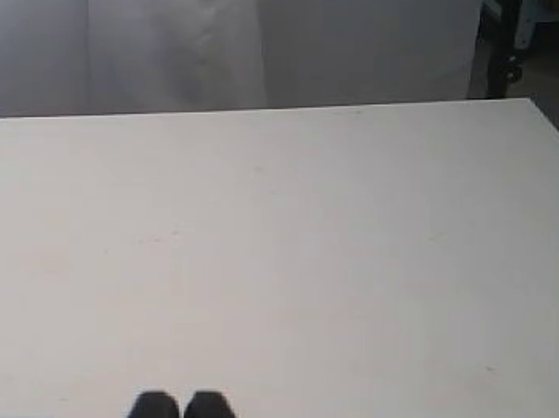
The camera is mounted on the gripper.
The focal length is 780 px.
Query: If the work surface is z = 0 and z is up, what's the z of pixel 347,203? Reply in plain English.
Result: It's 0.0 centimetres up.
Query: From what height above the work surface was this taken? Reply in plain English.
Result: It's 26.3 centimetres up.
